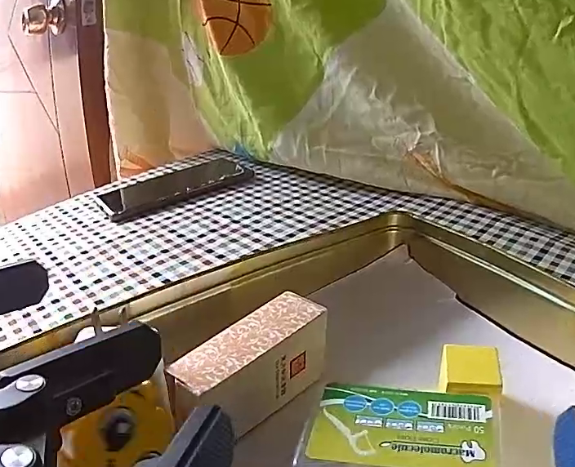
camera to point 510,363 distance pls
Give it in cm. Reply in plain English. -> The depth of point 510,363 is 23.9 centimetres.
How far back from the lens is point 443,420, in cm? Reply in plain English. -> The distance between the lens and point 443,420 is 17.6 centimetres.
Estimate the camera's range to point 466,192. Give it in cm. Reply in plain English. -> Measured from the camera, point 466,192 is 43.1 centimetres away.
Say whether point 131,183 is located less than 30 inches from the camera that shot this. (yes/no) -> yes
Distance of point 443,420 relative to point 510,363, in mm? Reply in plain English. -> The vector from point 510,363 to point 443,420 has a length of 85 millimetres.
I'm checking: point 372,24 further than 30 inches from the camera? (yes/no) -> no
